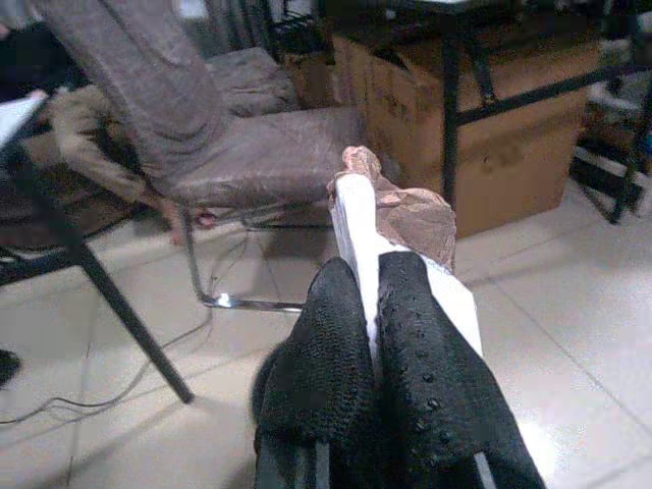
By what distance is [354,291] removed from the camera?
7.6cm

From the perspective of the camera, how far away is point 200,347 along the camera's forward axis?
3.554 ft

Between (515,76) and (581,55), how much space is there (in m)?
0.18

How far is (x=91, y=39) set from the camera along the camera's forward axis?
804 millimetres

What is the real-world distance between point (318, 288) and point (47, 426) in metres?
1.18

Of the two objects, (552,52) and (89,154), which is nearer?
(552,52)

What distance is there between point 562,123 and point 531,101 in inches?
12.11

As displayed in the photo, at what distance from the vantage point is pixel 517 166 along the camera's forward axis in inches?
45.00

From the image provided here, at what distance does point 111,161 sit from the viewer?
131.1 centimetres

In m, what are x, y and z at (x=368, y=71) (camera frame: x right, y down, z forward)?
(0.115, -0.499, 1.207)

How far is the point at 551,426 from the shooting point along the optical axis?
0.81 m

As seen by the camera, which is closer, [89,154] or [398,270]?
[398,270]

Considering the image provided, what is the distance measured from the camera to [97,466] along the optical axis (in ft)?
2.90

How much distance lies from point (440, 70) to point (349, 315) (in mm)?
971

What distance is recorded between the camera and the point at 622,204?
3.770 feet

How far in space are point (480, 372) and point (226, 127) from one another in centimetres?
115.6

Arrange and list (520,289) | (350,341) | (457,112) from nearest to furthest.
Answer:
(350,341)
(457,112)
(520,289)

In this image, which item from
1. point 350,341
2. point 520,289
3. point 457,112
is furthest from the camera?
point 520,289

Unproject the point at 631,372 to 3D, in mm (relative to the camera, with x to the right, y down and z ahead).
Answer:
(634, 268, 872)

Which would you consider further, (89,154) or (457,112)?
(89,154)

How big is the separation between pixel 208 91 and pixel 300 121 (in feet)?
0.86

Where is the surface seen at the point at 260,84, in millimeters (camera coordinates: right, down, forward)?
(-224, -528, 1375)

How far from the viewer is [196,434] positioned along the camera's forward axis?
0.90 meters
